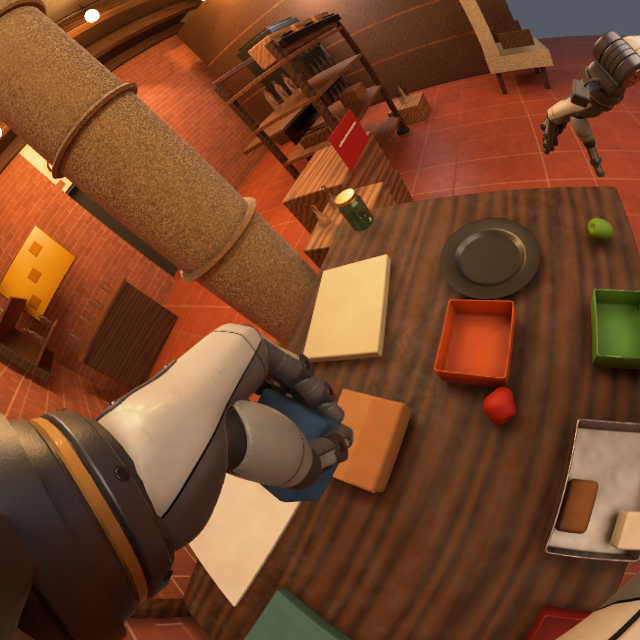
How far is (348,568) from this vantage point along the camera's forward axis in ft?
1.490

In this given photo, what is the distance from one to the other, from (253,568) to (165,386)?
750 mm

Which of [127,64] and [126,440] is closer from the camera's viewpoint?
[126,440]

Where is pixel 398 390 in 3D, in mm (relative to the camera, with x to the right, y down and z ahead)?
(168, 151, 618)

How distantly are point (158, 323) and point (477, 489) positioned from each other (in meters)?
3.761

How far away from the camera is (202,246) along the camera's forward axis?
1.102 m

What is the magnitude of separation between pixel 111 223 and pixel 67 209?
2.748 feet

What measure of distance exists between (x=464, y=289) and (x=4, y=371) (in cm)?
299.2

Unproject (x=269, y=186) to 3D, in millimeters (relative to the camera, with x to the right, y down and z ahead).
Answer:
(-761, -2011, 4184)

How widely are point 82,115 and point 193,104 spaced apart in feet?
16.854

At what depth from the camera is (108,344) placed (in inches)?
114.08

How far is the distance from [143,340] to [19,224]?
2571mm

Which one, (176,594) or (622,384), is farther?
(176,594)

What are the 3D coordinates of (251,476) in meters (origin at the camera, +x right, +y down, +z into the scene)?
(-0.024, 0.055, 0.095)

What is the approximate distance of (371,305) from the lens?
74.5 centimetres

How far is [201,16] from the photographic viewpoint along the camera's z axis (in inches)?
111.06

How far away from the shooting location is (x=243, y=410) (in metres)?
0.095

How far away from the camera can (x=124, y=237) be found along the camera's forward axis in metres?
3.973

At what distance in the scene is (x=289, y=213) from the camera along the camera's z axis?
3226 mm

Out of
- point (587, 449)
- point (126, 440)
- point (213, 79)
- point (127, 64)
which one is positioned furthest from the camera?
point (213, 79)

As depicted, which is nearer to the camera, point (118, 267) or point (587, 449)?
point (587, 449)

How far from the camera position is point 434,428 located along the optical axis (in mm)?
528

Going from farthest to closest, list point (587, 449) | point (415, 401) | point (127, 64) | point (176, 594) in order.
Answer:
point (127, 64) → point (176, 594) → point (415, 401) → point (587, 449)
